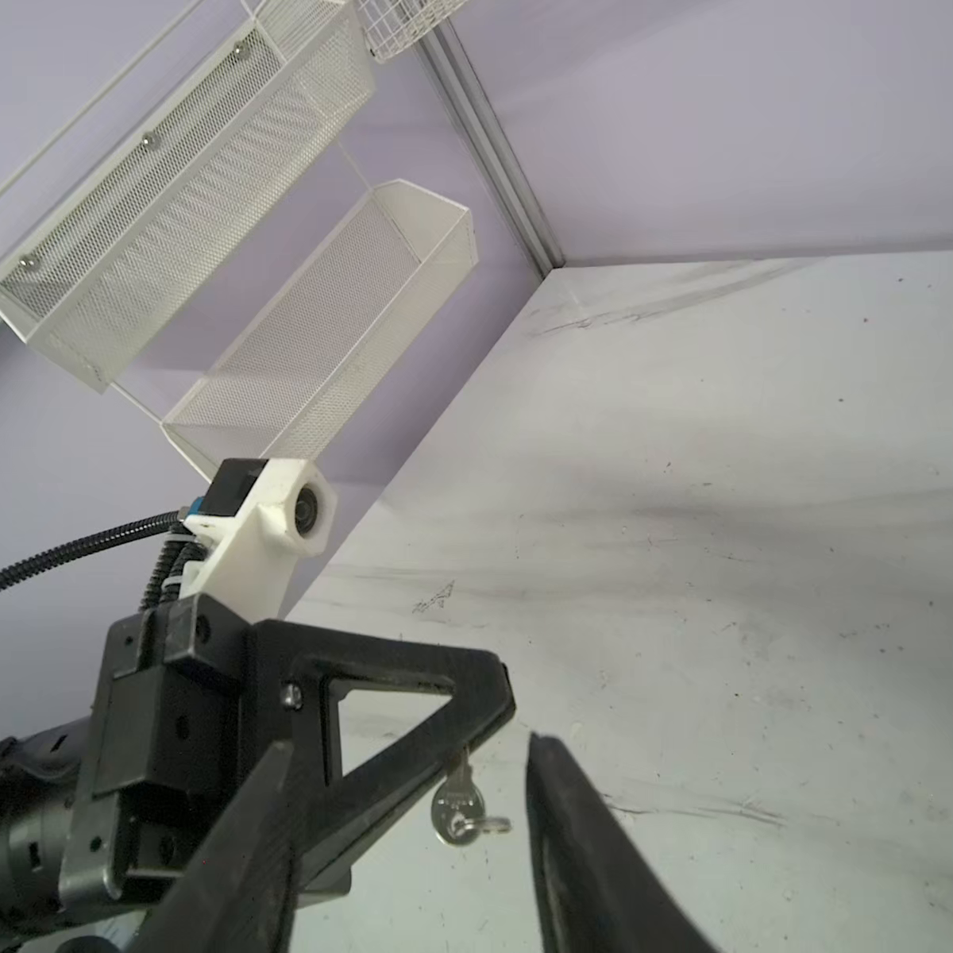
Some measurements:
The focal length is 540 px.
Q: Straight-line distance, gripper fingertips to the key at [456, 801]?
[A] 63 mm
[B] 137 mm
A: [A]
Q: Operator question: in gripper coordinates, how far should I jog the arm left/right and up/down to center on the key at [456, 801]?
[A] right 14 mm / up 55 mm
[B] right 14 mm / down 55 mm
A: [B]
